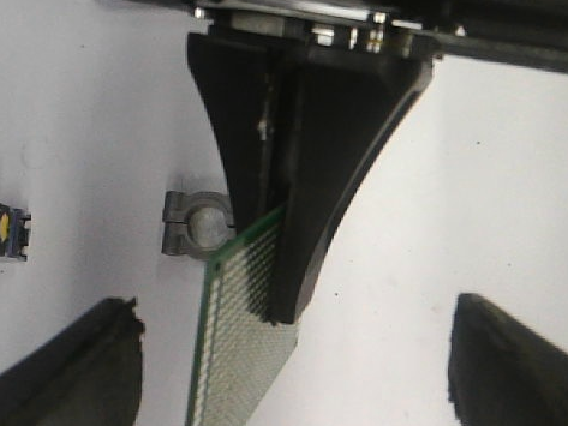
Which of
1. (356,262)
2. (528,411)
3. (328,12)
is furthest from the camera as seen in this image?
(356,262)

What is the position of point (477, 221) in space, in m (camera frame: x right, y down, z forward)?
(0.110, 0.005, 0.336)

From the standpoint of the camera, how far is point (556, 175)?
33.7cm

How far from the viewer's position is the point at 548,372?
90 mm

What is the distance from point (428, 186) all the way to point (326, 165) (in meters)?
0.230

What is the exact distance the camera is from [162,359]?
13.30 inches

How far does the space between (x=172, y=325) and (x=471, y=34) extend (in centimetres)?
26.1

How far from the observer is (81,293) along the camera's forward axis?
350 mm

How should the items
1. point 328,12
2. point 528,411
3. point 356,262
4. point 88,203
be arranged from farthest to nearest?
1. point 88,203
2. point 356,262
3. point 328,12
4. point 528,411

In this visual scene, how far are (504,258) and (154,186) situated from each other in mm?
209

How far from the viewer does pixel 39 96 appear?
0.380 metres

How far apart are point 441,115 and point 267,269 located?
24.7 centimetres

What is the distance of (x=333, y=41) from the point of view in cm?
11.9

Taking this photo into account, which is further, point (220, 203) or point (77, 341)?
point (220, 203)

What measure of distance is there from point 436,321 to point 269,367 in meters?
0.188

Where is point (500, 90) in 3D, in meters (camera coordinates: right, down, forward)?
(0.129, -0.073, 0.351)

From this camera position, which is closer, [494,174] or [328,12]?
[328,12]

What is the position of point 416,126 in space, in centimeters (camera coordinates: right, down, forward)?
(7.9, -5.2, 35.1)

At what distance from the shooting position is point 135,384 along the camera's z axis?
121 millimetres

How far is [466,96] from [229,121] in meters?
0.258

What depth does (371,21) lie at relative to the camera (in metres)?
0.116

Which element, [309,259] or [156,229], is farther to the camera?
[156,229]

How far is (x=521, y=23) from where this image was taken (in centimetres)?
12.1
